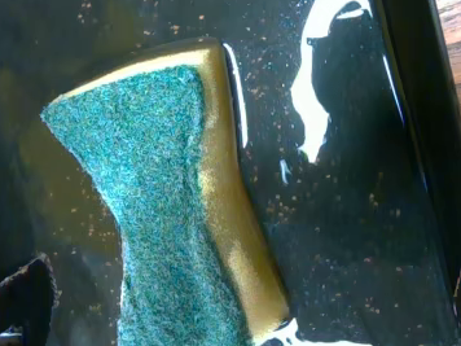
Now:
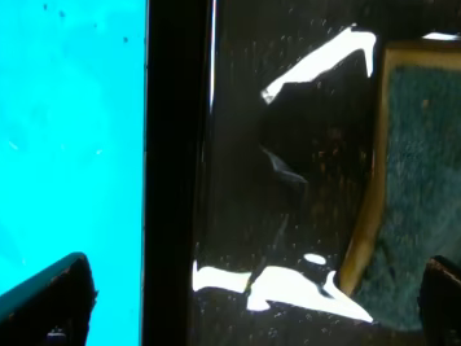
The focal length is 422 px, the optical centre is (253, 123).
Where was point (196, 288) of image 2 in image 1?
out of view
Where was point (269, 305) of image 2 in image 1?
out of view
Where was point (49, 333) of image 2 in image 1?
on the gripper
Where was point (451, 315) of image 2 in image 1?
on the gripper
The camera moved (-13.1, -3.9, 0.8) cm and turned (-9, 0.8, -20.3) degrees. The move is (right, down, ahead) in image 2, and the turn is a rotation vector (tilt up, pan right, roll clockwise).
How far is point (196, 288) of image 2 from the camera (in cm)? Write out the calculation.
Match in image 1: out of view, so can't triangulate
Depth: about 18.7 cm
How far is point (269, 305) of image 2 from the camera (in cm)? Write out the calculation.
Match in image 1: out of view, so can't triangulate
Depth: about 17.7 cm
